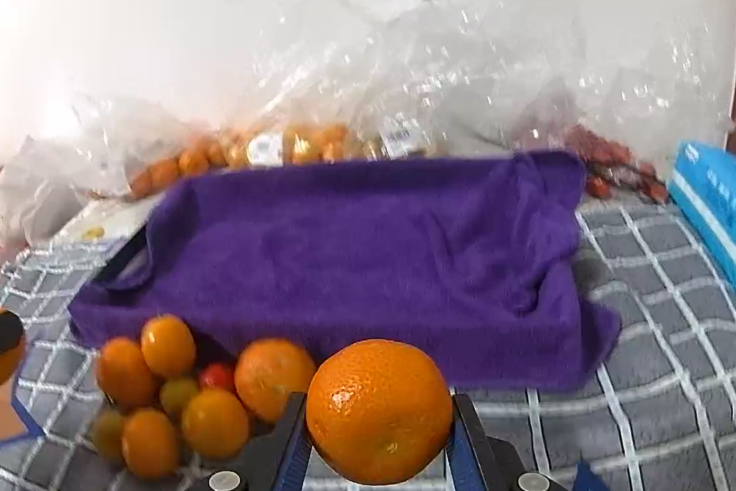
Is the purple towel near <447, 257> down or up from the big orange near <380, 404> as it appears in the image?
up

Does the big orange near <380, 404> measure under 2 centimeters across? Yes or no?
no

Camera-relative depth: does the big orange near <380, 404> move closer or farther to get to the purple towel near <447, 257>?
farther

